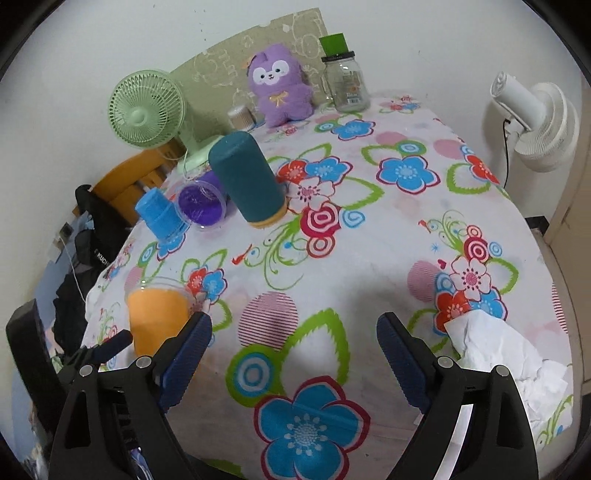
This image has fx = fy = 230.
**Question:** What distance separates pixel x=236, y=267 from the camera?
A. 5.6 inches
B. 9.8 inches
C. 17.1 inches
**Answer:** B

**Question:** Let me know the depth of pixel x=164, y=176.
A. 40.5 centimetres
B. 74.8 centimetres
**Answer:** B

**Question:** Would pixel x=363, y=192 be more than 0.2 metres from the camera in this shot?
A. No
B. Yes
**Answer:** B

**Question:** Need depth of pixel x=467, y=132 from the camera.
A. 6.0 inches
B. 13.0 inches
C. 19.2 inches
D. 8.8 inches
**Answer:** C

